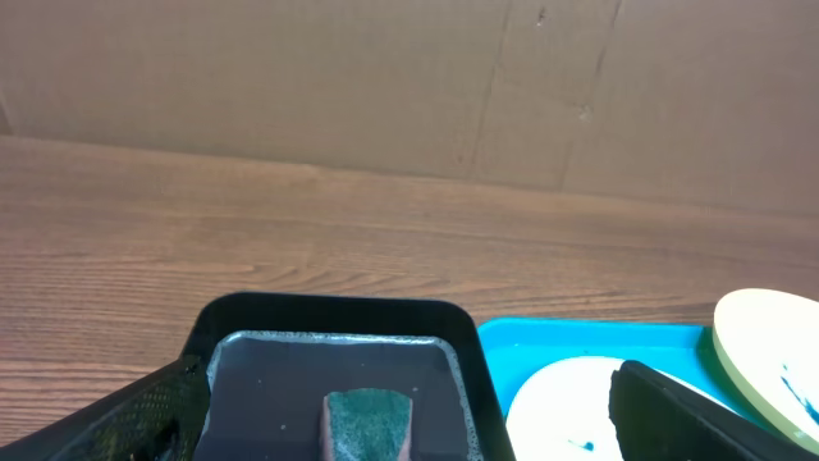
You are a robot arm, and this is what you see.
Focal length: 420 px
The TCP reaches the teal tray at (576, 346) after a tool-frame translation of 0.14 metres right, 0.16 metres down and 0.19 metres forward.
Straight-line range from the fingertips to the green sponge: 0.15 metres.
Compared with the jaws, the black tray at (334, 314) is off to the left.
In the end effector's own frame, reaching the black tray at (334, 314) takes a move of 0.05 metres left, 0.11 metres down and 0.17 metres forward.
